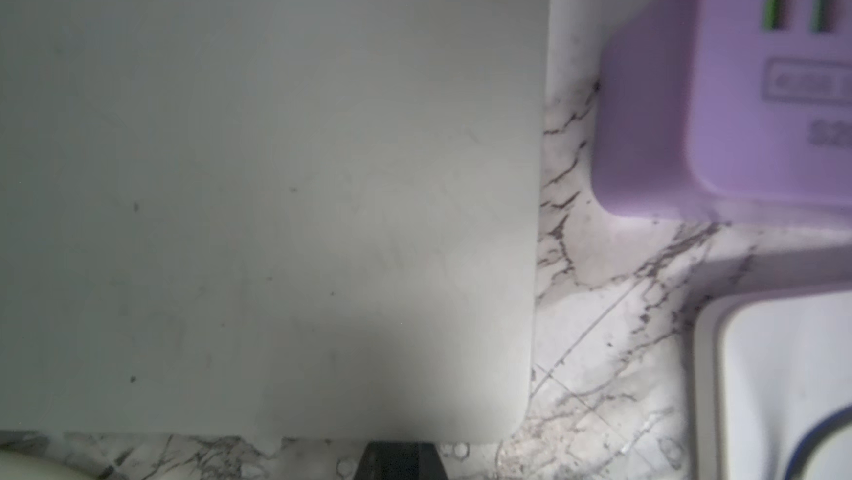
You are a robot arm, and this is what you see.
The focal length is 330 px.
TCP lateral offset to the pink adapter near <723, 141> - right by 2.4 inches
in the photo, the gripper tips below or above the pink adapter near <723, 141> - below
